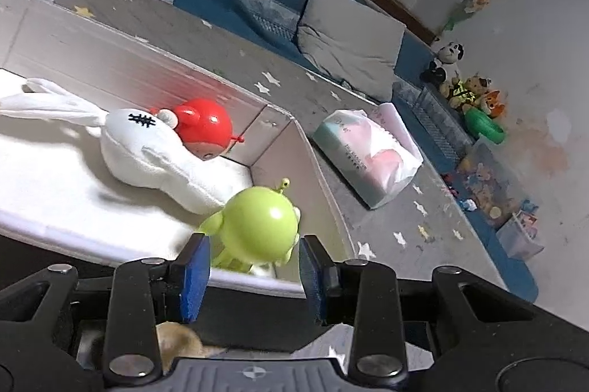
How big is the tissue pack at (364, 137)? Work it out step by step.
True span ≈ 12.1 cm
Edge pixels: (342, 109), (404, 187)
Span in pixels = √((404 − 342)² + (187 − 109)²) = 100 px
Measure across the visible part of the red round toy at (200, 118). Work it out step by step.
True span ≈ 4.7 cm
Edge pixels: (192, 98), (216, 154)
Span in pixels = √((216 − 192)² + (154 − 98)²) = 61 px
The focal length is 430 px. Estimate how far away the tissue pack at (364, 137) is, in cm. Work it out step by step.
Depth = focal length × true span / span in pixels = 430 × 12.1 / 100 = 52.0 cm
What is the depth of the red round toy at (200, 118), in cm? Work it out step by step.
Depth = focal length × true span / span in pixels = 430 × 4.7 / 61 = 33.1 cm
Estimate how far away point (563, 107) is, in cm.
184.2
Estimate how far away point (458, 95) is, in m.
2.349
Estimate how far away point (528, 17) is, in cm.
213.3
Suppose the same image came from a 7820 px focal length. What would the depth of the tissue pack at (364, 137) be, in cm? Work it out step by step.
Depth = focal length × true span / span in pixels = 7820 × 12.1 / 100 = 946.2 cm
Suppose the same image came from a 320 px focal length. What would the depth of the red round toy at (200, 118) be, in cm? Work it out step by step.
Depth = focal length × true span / span in pixels = 320 × 4.7 / 61 = 24.7 cm
